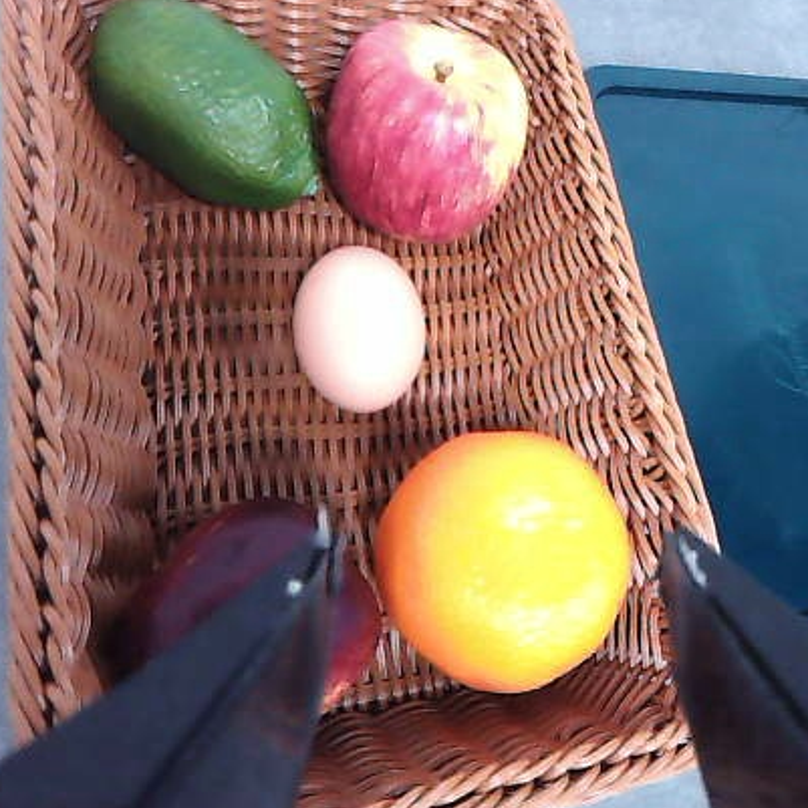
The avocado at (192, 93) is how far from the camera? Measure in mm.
295 mm from the camera.
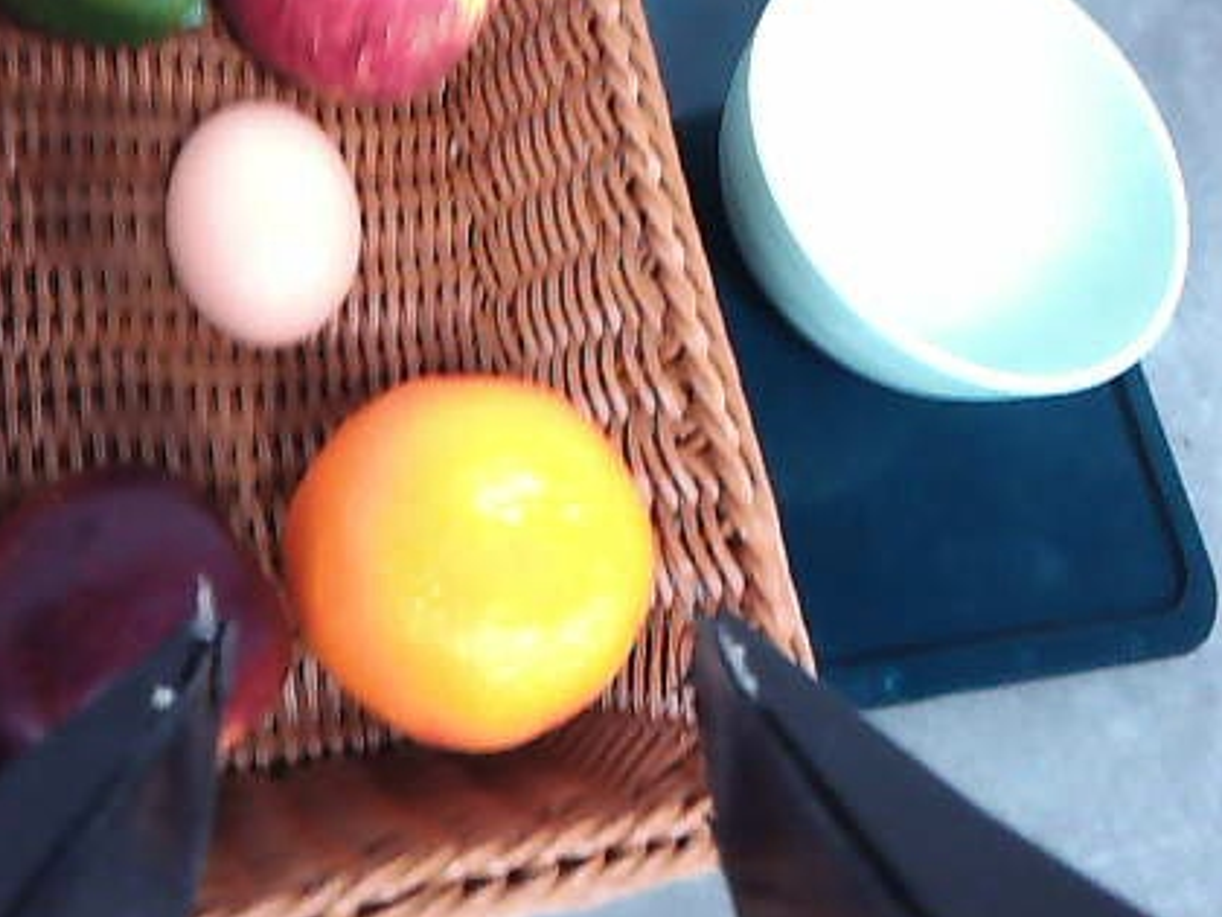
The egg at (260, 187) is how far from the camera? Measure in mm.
292 mm from the camera.
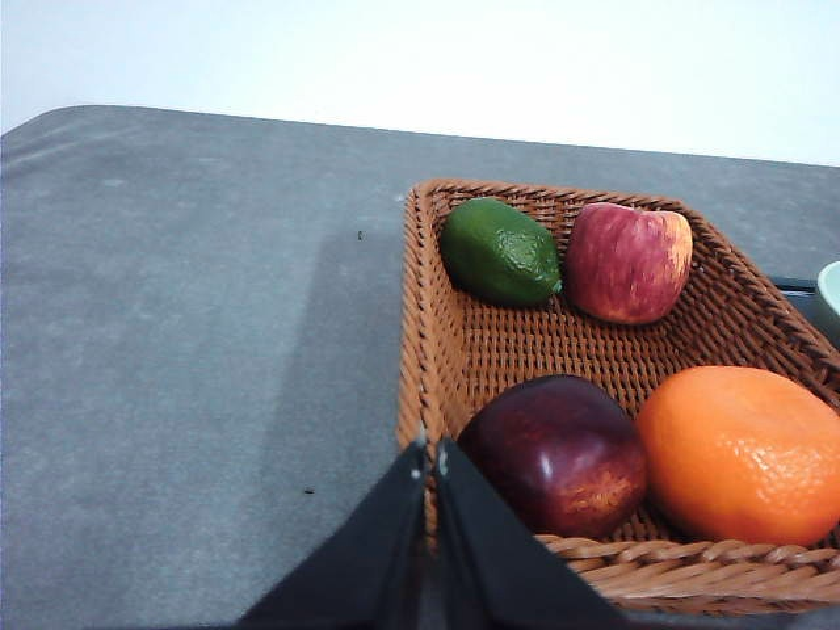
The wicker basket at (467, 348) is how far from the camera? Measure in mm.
333 mm from the camera.
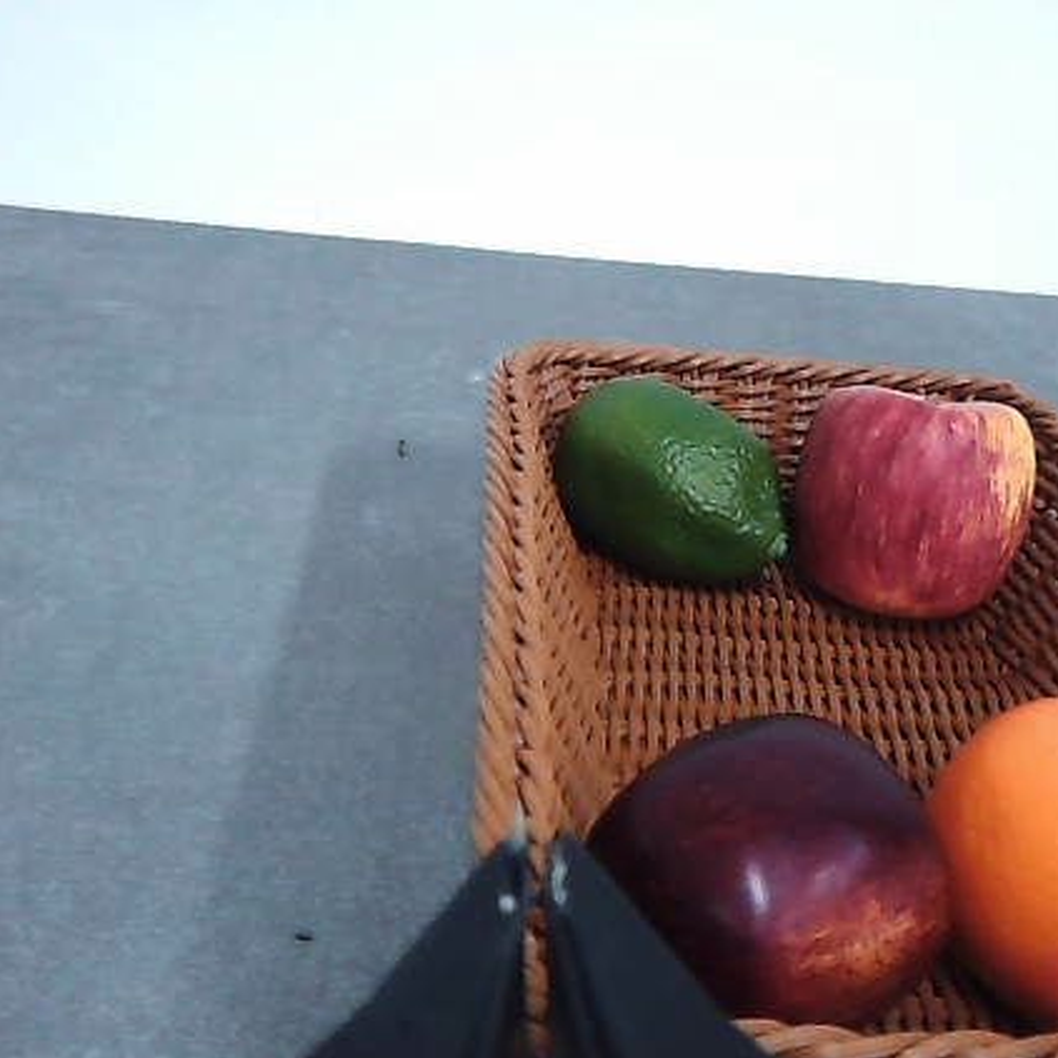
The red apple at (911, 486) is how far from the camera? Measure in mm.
330 mm from the camera.
